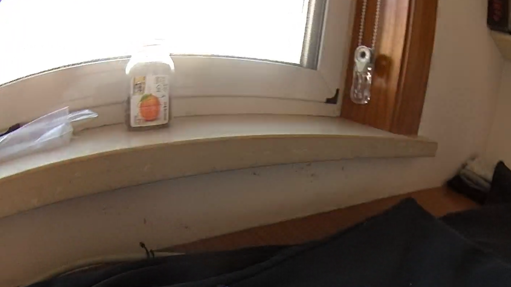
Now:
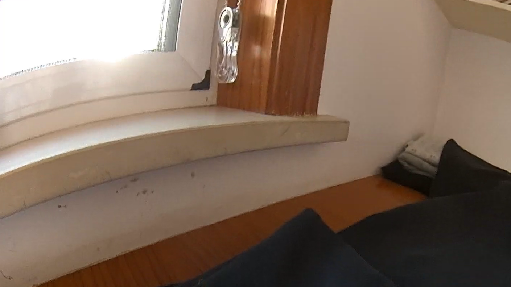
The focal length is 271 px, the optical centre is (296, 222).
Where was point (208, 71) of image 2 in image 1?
[338, 89]
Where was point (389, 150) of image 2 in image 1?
[454, 166]
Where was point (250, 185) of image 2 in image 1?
[370, 182]
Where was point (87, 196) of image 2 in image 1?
[275, 171]
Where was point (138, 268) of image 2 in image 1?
[303, 232]
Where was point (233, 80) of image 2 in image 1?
[365, 102]
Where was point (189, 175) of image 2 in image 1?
[340, 168]
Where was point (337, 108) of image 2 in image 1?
[426, 131]
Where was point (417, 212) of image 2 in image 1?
[480, 214]
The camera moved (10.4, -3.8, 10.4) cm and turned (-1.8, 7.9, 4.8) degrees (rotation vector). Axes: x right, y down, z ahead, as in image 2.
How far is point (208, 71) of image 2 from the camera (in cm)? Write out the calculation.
Same point in image 1: (338, 89)
Lens distortion: too large to triangulate
Depth ≈ 29.1 cm
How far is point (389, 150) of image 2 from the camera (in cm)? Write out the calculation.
Same point in image 1: (454, 166)
Lens distortion: too large to triangulate
Depth ≈ 52.6 cm
